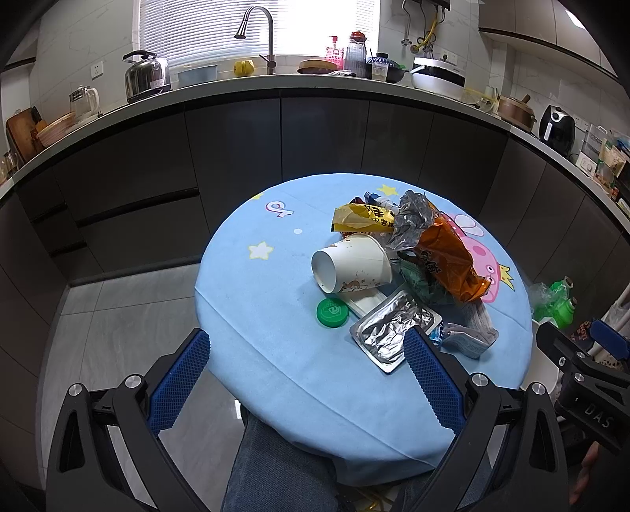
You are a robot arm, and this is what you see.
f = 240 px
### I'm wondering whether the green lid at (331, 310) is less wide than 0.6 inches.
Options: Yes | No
No

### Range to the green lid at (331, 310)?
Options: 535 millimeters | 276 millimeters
276 millimeters

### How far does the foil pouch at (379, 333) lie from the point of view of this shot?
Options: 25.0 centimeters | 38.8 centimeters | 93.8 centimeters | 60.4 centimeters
25.0 centimeters

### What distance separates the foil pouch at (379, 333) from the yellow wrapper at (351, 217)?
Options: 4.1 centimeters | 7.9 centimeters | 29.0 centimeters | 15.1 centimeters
15.1 centimeters

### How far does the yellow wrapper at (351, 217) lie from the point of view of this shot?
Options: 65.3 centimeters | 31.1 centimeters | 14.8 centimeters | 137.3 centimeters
31.1 centimeters

